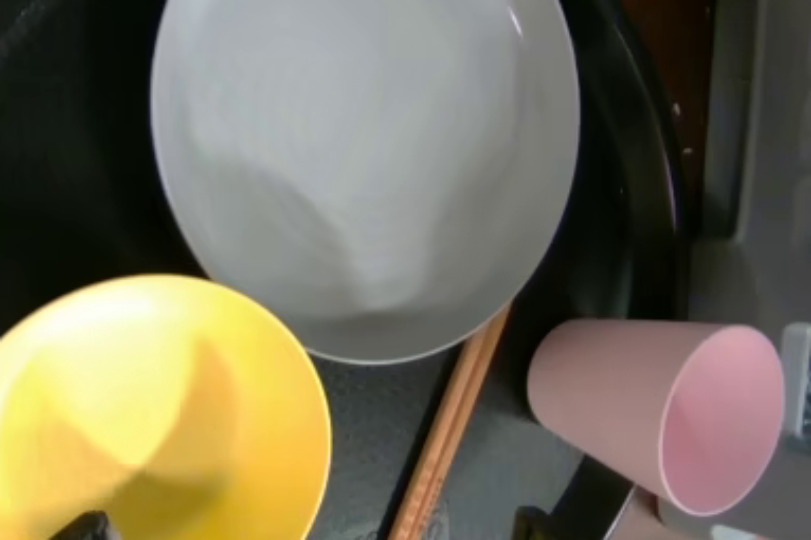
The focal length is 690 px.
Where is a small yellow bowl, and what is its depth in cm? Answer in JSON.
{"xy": [138, 409], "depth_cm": 24.8}
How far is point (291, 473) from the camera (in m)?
0.242
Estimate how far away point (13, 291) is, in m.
0.228
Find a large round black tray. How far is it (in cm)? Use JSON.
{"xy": [7, 210], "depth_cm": 22.4}
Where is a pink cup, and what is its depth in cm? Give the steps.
Location: (657, 390)
Edges: (652, 490), (658, 323)
Span in pixels = sqrt((658 - 652)^2 + (490 - 323)^2) = 167 px
Physical span: about 6.7 cm
Distance from the camera = focal length * physical span / span in pixels = 690 * 6.7 / 167 = 27.7 cm
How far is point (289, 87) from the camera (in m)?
0.261
